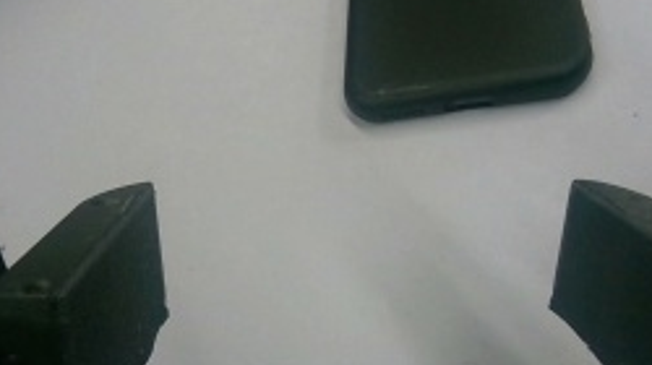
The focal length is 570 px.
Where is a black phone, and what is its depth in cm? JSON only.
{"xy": [468, 29], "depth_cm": 18.4}
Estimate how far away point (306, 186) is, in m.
0.19
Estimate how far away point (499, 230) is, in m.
0.16
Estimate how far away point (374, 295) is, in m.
0.16
